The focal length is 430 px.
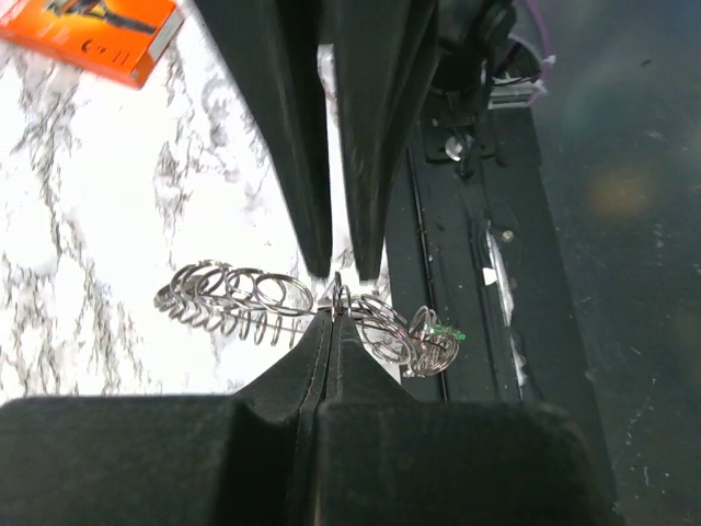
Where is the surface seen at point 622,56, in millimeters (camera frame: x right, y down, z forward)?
(289, -227, 455)

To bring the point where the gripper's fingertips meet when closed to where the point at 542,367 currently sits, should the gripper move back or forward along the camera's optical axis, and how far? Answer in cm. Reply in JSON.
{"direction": "forward", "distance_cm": 21.6}

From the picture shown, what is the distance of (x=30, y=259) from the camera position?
1.288 feet

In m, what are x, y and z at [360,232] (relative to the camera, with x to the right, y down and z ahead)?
(0.002, -0.009, 0.113)

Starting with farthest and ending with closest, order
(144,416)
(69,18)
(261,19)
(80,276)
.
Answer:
(69,18) > (80,276) > (261,19) > (144,416)

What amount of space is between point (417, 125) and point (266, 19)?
0.36 metres

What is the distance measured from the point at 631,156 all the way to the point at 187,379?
469 mm

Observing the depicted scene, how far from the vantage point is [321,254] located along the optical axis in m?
0.12

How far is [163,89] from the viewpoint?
44.4 centimetres

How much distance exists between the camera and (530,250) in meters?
0.40

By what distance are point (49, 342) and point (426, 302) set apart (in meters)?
0.33

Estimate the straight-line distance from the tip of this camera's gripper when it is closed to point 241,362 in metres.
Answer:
0.24

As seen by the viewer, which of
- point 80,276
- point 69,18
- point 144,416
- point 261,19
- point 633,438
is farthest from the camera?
point 69,18

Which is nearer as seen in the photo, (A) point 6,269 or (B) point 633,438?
(B) point 633,438

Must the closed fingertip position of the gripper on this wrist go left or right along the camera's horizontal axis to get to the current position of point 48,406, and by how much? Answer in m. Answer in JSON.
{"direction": "left", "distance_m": 0.018}

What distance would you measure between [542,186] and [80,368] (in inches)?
17.78

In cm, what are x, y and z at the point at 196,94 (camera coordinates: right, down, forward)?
(-16.3, -18.0, 44.2)

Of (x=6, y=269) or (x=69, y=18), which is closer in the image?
(x=6, y=269)

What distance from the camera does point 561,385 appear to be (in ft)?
1.19

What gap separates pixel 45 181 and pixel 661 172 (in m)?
0.60

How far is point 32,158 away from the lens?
422 millimetres

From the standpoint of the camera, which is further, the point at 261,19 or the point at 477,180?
the point at 477,180

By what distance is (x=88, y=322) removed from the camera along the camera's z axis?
37.6cm

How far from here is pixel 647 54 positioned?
45.6cm

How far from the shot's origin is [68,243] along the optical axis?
397 millimetres

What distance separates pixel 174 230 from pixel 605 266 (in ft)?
1.31

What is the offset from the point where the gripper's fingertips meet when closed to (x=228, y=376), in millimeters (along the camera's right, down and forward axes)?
(-100, 73, 215)
